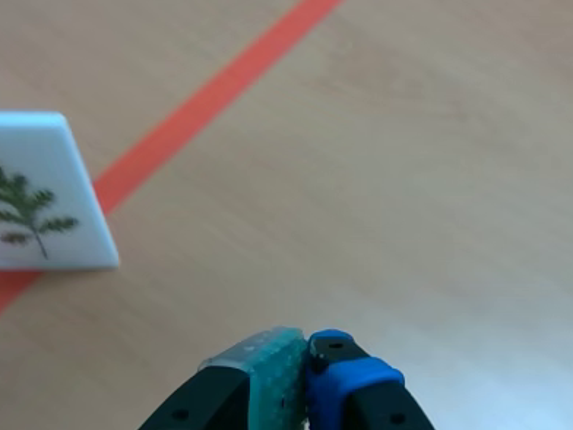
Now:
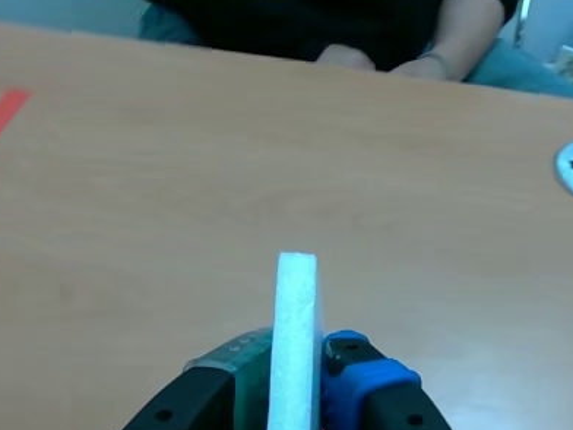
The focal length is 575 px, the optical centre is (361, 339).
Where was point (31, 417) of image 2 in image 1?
[414, 210]
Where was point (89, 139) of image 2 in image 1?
out of view
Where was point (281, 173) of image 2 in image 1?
out of view
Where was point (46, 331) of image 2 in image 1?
[434, 139]
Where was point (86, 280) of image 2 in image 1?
[474, 108]
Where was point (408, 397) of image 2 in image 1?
on the gripper
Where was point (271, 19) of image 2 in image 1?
out of view
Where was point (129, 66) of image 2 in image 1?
out of view
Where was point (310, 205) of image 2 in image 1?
out of view
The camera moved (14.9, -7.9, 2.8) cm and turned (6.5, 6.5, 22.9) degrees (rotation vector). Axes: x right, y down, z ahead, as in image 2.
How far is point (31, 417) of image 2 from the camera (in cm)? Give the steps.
Match in image 1: (414, 210)
Lens distortion: small
Without the rotation = (414, 210) rotated by (-6.5, -6.5, -22.9) degrees = (309, 278)
Disparity in x = 309 - 31 = 278 px
Pixels from centre = 309 - 361 = -52 px
Depth = (focal length * move right - pixels from centre * move ahead) / disparity = (575 * 14.9 - (-52) * 2.8) / 278 = (8567.5 - (-145.6)) / 278 = 8713.1 / 278 = 31.3 cm
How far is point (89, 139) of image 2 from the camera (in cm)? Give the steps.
Match in image 1: out of view, so can't triangulate
Depth by eye ≈ 42.8 cm
